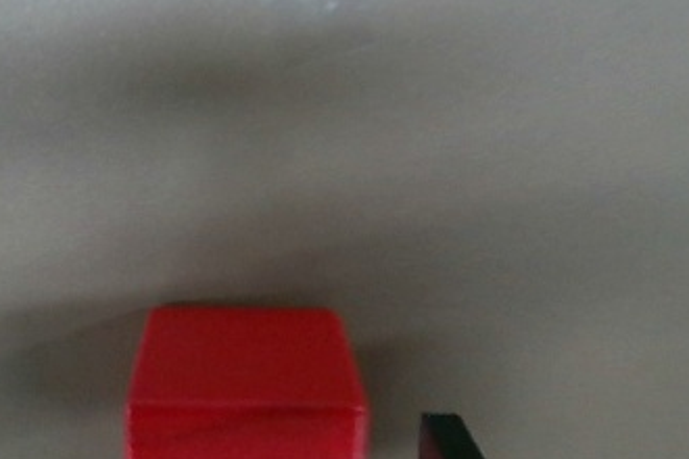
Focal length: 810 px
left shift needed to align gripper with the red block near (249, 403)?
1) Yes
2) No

2

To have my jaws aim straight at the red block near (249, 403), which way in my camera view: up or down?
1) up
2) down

1

